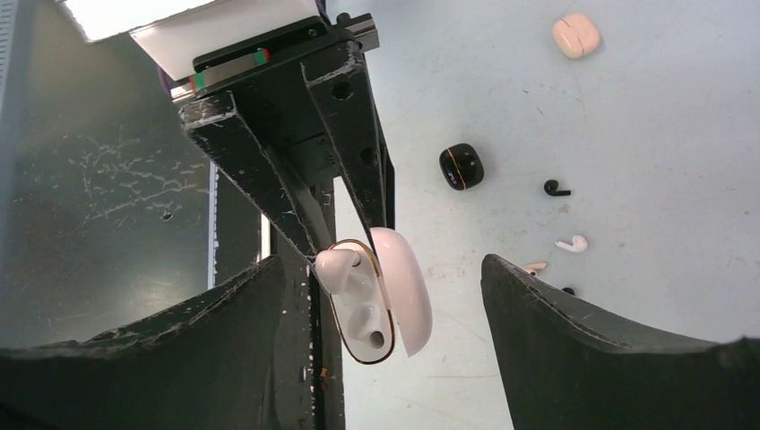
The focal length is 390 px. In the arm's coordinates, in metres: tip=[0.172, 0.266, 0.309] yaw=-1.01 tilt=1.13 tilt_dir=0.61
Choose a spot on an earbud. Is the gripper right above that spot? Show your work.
Earbud: at (579, 245)
Where the gripper would land: (381, 261)
Gap right in the picture ≈ 0.183 m
Gap up in the picture ≈ 0.048 m
Picture right, in the arm's axes = (cos(yaw), sin(yaw)) = (cos(-1.01), sin(-1.01)) = (0.532, -0.847)
Picture up, in the arm's axes = (-sin(yaw), cos(yaw)) = (0.847, 0.532)
Move = gap right * picture right + gap up * picture up = 0.183 * (0.532, -0.847) + 0.048 * (0.847, 0.532) = (0.138, -0.129) m
Target = tip + move = (0.172, 0.266) + (0.138, -0.129) = (0.310, 0.137) m
Length of the move = sqrt(0.138^2 + (-0.129)^2) = 0.189 m
Lined up (within 0.02 m)? 0.189 >= 0.02, so no
